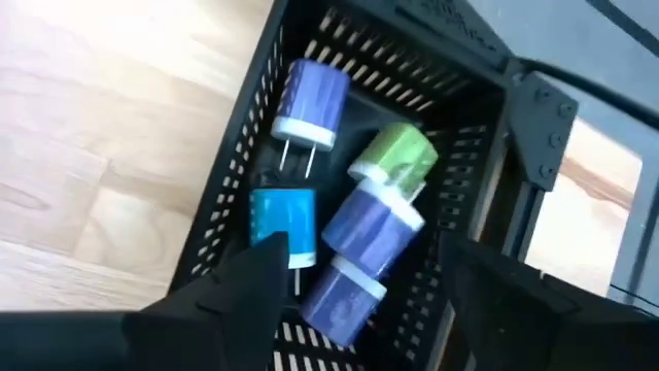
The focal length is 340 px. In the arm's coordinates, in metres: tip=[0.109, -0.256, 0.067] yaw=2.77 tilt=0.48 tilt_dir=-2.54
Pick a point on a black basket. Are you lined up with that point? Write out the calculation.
Black basket: pixel (476, 123)
Going straight down, the gripper lands at: (325, 229)
Error right in the picture ≈ 0.074 m
Error up in the picture ≈ 0.052 m
Picture right, in the arm's axes = (cos(yaw), sin(yaw)) = (cos(2.77), sin(2.77)) = (-0.932, 0.363)
Picture up, in the arm's axes = (-sin(yaw), cos(yaw)) = (-0.363, -0.932)
Move = error right × picture right + error up × picture up = 0.074 × (-0.932, 0.363) + 0.052 × (-0.363, -0.932) = (-0.088, -0.022) m
Goal = tip + move = (0.109, -0.256) + (-0.088, -0.022) = (0.021, -0.278) m
Length of the move = √((-0.088)² + (-0.022)²) = 0.091 m
Lined up (within 0.02 m)? 0.091 ≥ 0.02, so no
